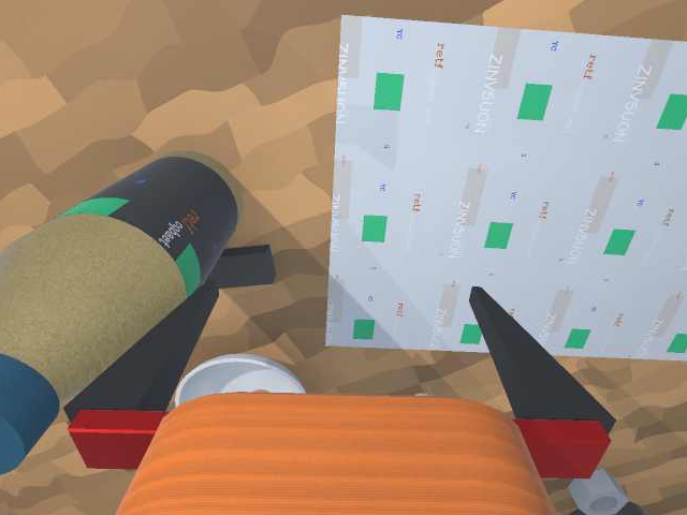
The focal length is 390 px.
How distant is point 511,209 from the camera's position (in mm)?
238

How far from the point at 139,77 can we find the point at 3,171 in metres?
0.103

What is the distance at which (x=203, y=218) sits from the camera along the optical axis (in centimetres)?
17.7

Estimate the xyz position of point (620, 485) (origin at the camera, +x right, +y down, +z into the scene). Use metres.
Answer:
(0.269, 0.220, 0.371)

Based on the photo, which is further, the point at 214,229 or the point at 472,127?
the point at 472,127

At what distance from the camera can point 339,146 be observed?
0.221 metres

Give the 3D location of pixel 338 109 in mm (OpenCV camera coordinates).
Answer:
(-3, -81, 211)

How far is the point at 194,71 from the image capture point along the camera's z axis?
20.3 cm

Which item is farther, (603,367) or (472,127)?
(603,367)

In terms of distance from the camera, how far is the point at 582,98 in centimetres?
20.8

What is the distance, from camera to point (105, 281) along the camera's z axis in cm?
11.9

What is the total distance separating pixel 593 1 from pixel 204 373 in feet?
1.067

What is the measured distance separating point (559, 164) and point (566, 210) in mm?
31

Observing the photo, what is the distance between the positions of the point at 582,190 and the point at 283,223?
0.183 m

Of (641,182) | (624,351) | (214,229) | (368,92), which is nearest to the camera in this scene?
(214,229)

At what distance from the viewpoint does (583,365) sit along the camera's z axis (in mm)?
299

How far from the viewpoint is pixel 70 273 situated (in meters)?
0.115
